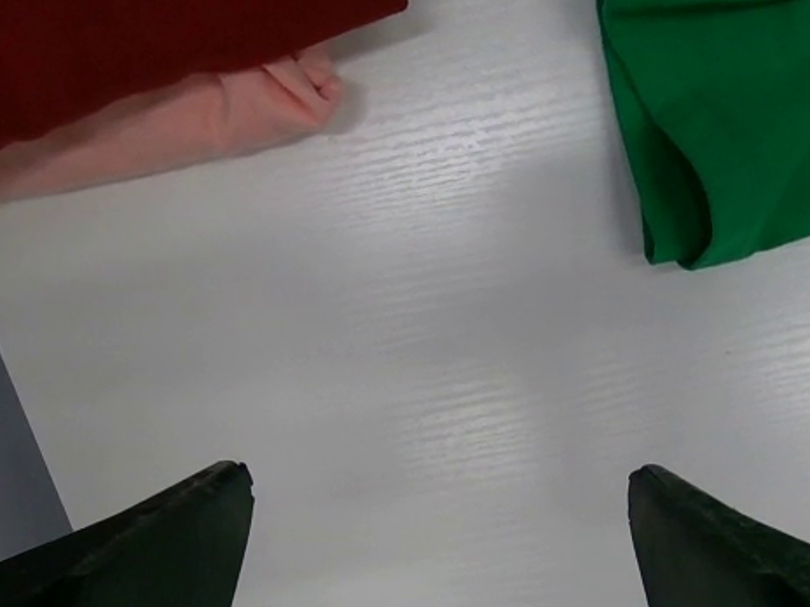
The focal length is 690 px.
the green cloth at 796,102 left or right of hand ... Right.
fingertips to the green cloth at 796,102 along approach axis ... 0.12 m.
